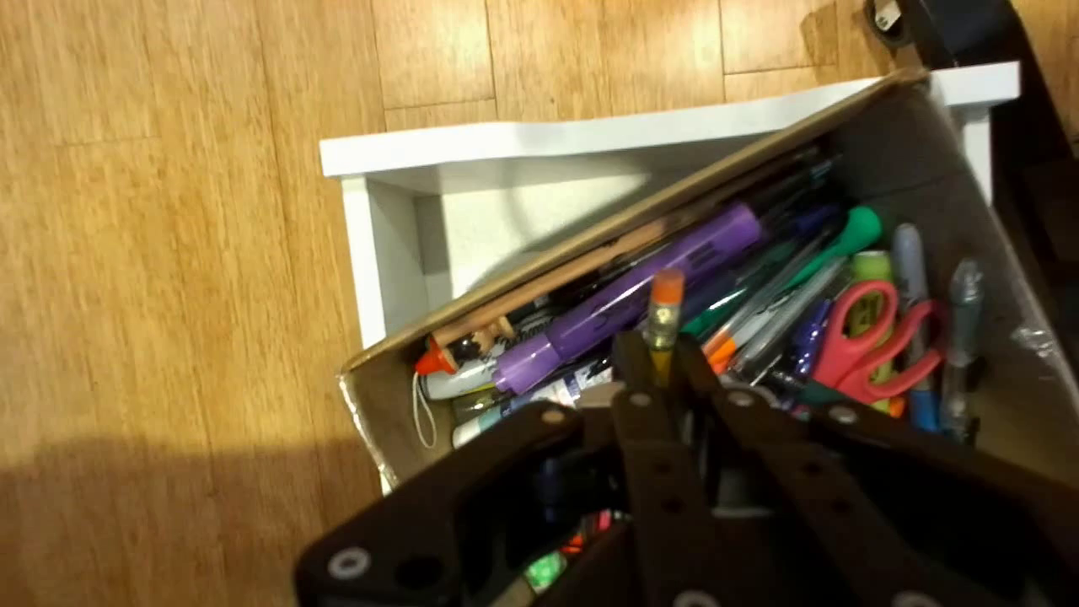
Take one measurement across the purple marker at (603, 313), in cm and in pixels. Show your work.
Actual size ≈ 12.1 cm
Opposite edges: (495, 384), (755, 215)
Size in pixels = √((755 - 495)² + (384 - 215)²) = 310 px
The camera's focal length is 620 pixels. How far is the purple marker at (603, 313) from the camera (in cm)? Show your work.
Depth = focal length × actual size / size in pixels = 620 × 12.1 / 310 = 24.2 cm
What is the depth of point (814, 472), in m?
0.096
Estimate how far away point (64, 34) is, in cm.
74.2
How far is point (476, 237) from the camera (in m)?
0.431
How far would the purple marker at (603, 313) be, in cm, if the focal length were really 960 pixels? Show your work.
Depth = focal length × actual size / size in pixels = 960 × 12.1 / 310 = 37.5 cm
